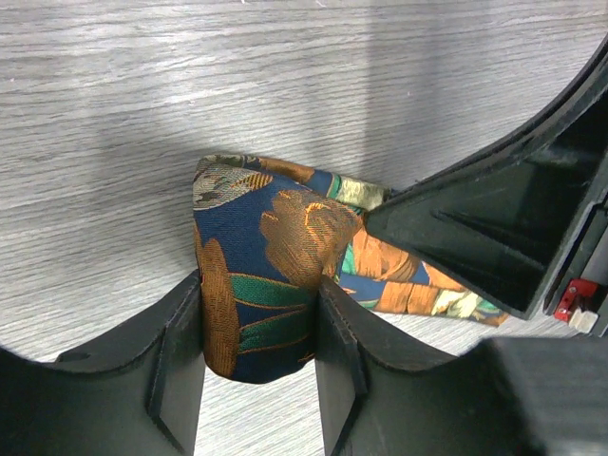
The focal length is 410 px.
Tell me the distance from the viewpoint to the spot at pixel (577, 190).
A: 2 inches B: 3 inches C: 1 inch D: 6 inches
D
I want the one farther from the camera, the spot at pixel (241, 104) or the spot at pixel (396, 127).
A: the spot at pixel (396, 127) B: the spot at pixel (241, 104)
A
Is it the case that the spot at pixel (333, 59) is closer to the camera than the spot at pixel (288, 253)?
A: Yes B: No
B
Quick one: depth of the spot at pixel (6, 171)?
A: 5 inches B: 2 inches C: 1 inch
A
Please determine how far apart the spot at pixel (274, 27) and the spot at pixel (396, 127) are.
3 inches
